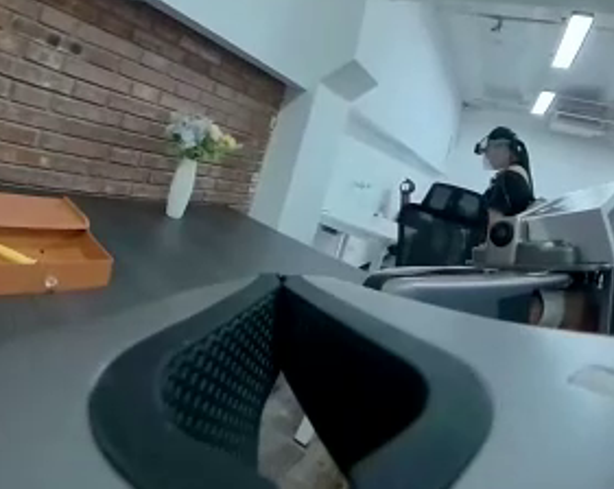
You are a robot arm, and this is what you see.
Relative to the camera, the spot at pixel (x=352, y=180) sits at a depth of 276.3 cm.
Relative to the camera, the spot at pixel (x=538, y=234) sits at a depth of 20.0 cm.
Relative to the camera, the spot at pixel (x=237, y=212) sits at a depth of 149.0 cm.
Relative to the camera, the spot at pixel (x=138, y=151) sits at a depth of 103.9 cm.
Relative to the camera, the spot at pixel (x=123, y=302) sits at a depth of 56.7 cm.
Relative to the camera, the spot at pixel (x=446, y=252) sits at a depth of 167.8 cm.
